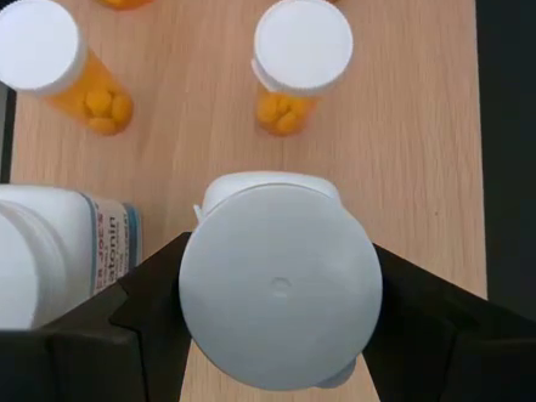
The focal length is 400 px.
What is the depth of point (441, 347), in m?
0.06
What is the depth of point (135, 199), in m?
0.16
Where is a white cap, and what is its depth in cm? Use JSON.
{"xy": [303, 30], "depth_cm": 10.5}
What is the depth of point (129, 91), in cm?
16.7
